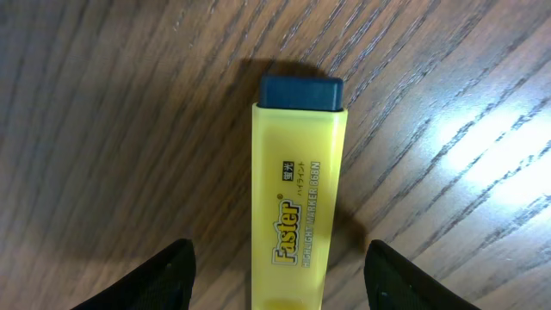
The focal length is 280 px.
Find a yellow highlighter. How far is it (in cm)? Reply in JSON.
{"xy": [299, 114], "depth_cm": 7.1}
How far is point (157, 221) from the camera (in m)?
0.102
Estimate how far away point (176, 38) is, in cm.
8.1
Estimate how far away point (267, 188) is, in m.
0.078
